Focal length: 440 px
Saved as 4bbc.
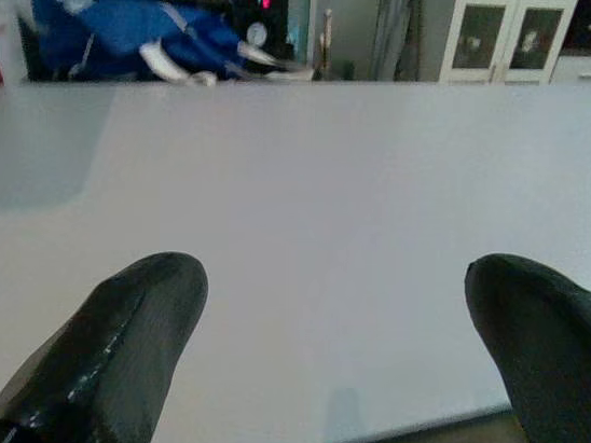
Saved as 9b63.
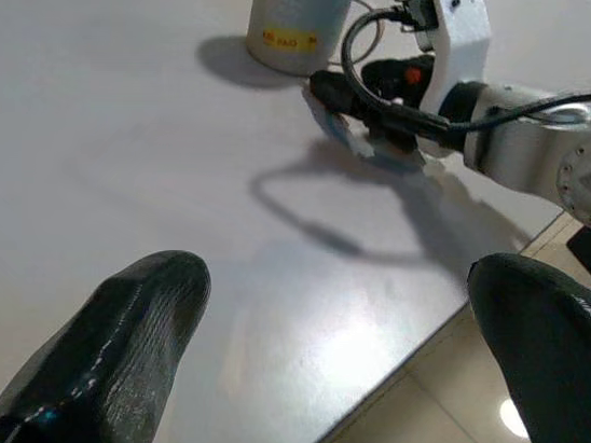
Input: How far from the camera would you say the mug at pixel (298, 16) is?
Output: Estimated at 322 mm.
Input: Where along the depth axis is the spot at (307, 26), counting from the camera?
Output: 327 mm.
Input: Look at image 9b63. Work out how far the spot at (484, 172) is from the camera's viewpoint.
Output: That's 269 mm.
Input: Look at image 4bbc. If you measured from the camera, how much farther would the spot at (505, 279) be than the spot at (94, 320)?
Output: Around 21 mm, I think.
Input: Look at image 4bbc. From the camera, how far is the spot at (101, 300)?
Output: It's about 72 mm away.
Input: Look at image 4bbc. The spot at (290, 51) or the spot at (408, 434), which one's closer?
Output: It looks like the spot at (408, 434) is nearer.
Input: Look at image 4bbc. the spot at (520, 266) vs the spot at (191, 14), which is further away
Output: Looks like the spot at (191, 14).
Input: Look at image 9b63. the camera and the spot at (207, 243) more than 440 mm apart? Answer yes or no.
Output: No.
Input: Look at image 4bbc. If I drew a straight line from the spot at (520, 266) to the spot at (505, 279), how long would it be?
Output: Close to 4 mm.
